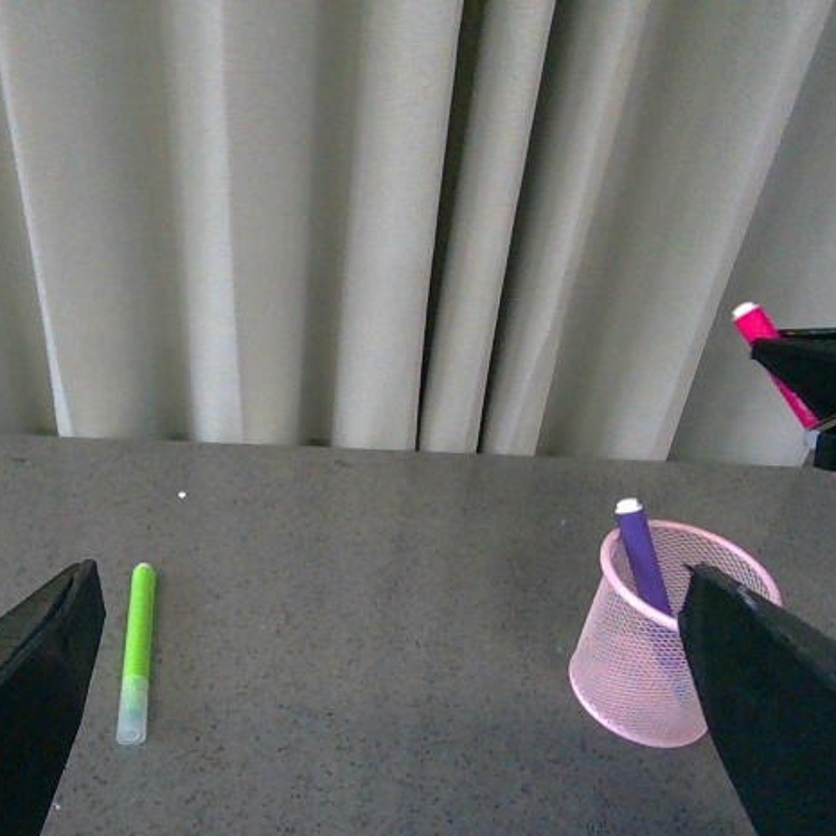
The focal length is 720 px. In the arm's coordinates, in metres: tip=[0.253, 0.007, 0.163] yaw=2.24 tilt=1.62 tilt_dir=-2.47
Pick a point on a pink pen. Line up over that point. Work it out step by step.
Pink pen: at (748, 319)
Where the gripper would land: below the picture
Gap right in the picture ≈ 0.217 m
Gap up in the picture ≈ 0.280 m
Picture right, in the arm's axes = (cos(yaw), sin(yaw)) = (cos(2.24), sin(2.24)) = (-0.620, 0.784)
Picture up, in the arm's axes = (-sin(yaw), cos(yaw)) = (-0.784, -0.620)
Move = gap right * picture right + gap up * picture up = 0.217 * (-0.620, 0.784) + 0.280 * (-0.784, -0.620) = (-0.354, -0.003) m
Target = tip + move = (0.253, 0.007) + (-0.354, -0.003) = (-0.101, 0.004) m
Distance to move = sqrt((-0.354)^2 + (-0.003)^2) = 0.354 m
Lined up before moving (within 0.02 m)? 0.354 >= 0.02, so no
